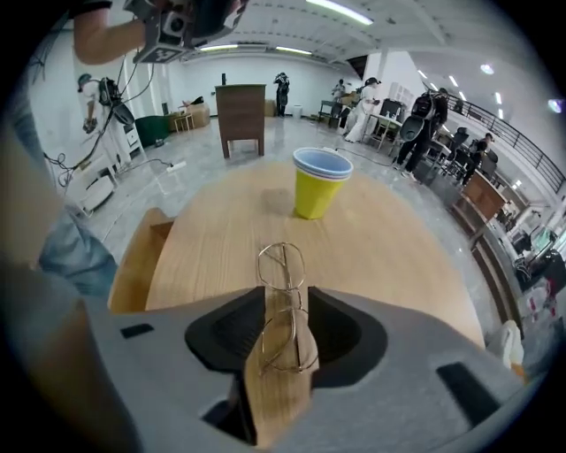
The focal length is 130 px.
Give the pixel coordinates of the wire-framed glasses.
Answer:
(280, 266)

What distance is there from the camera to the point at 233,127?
1141 millimetres

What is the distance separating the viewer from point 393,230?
0.195 meters

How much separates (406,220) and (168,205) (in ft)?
4.197

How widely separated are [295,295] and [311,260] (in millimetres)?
45

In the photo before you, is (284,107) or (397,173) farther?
(284,107)

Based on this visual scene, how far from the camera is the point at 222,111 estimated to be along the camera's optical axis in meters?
0.992

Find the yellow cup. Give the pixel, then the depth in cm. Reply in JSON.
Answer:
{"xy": [317, 183], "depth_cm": 14.2}

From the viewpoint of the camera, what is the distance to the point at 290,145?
1.846 m

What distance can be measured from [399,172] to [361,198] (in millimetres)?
2573

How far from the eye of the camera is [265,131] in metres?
2.414

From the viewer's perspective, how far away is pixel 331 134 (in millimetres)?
2945

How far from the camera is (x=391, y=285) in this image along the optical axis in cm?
13.0

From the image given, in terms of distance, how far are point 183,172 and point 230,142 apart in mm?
1017

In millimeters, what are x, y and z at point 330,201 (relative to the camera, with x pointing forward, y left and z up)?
(170, -60, 28)

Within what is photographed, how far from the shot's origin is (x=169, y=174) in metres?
1.089

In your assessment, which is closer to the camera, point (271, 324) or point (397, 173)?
point (271, 324)

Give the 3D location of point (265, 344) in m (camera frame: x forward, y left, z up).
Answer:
(0.093, 0.017, -0.110)
